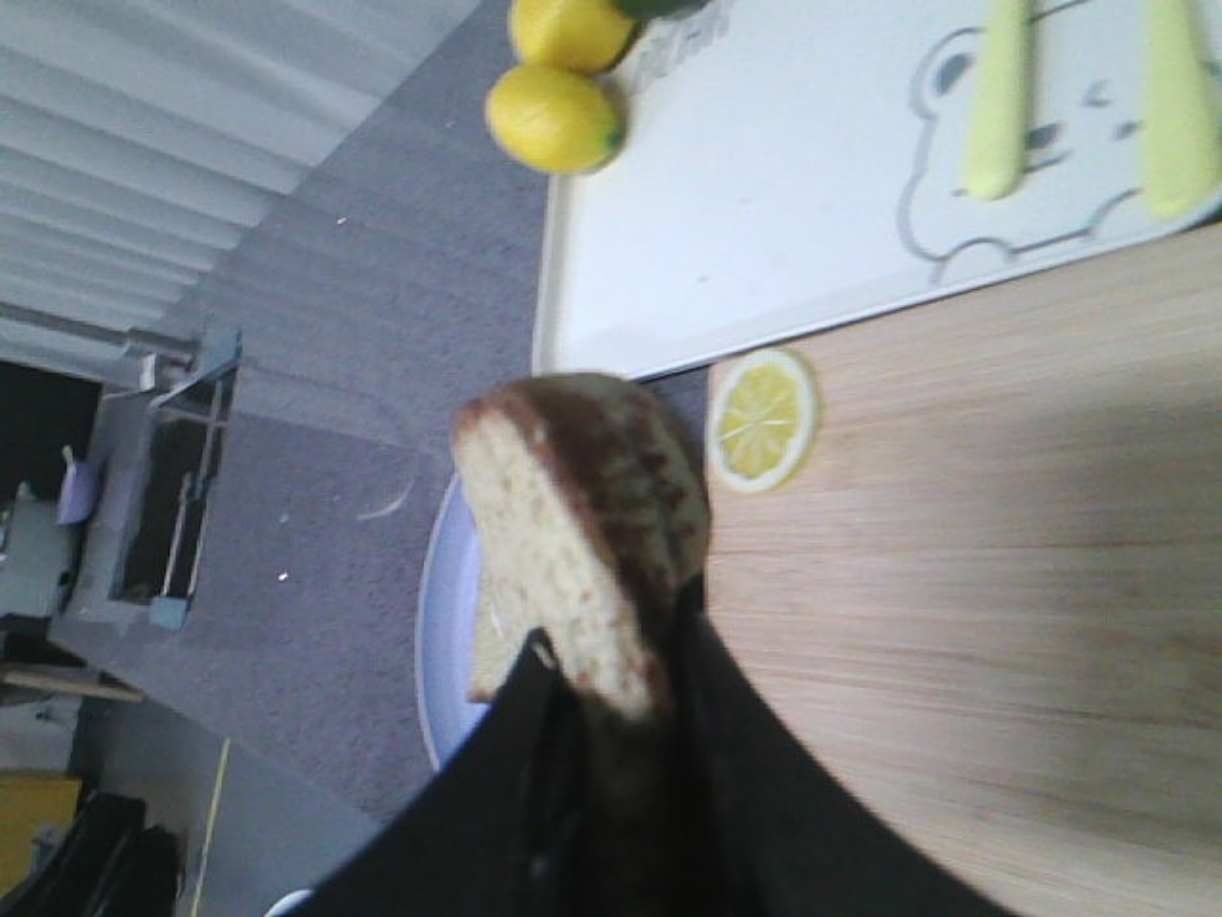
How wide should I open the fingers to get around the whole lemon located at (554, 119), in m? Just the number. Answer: 0.053
